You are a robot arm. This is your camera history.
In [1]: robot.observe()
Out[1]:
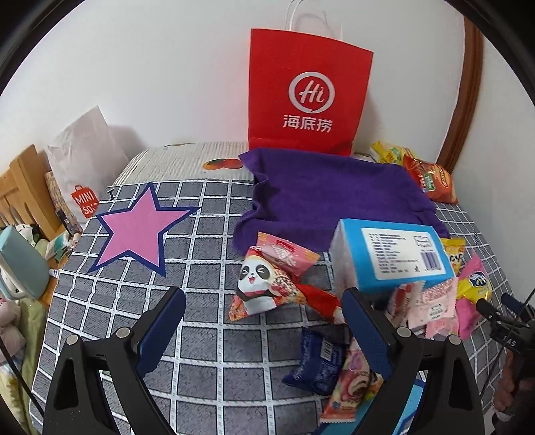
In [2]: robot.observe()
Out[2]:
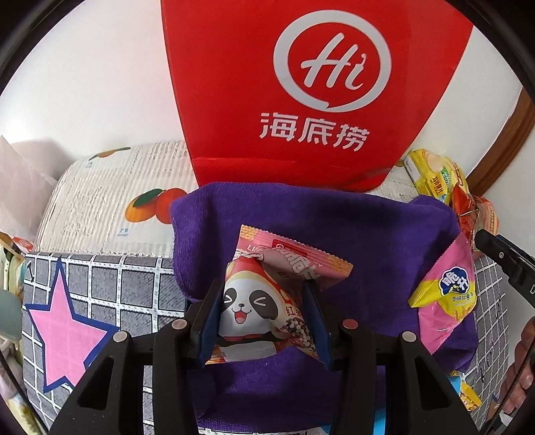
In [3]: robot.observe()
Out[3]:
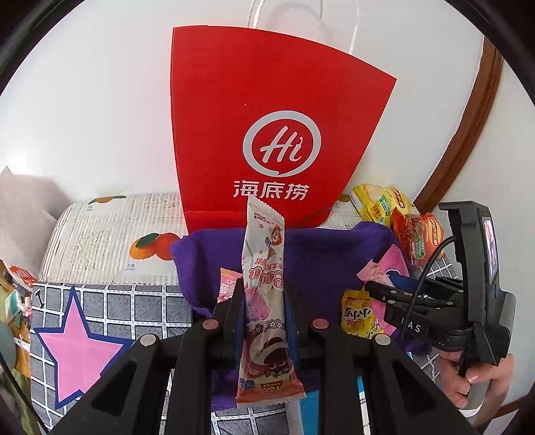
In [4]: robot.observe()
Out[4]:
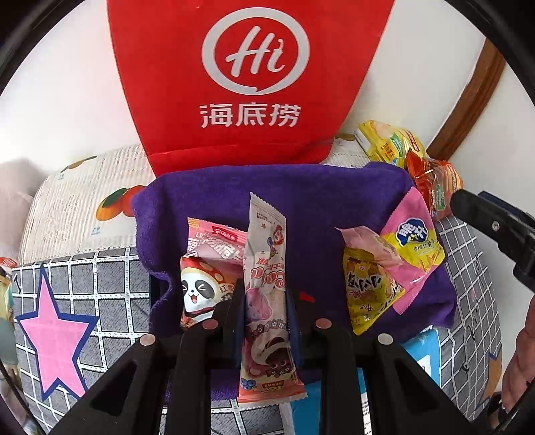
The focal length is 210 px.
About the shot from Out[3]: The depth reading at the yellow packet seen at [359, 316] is twenty-one centimetres.
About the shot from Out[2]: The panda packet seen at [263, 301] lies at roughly nine centimetres from the camera.
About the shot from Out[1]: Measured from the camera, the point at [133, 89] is thirty-three centimetres away.
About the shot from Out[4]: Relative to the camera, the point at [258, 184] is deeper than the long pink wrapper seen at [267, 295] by eleven centimetres.
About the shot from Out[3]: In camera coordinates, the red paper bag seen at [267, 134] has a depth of nineteen centimetres.
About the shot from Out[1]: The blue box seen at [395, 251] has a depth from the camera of nineteen centimetres.
